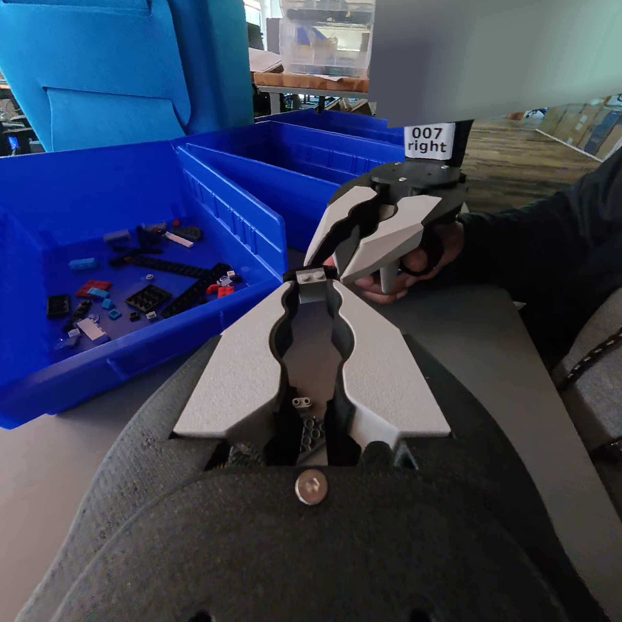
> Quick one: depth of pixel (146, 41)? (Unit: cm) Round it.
The camera is 34 cm from pixel (146, 41).
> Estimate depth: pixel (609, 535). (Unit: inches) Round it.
Looks like 6 in.
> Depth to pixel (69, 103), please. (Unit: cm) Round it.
Roughly 39 cm from the viewpoint.
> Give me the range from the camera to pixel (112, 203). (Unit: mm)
It's roughly 350 mm from the lens.
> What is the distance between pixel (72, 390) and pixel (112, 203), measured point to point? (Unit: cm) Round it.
My estimate is 29 cm.
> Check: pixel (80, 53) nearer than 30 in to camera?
Yes
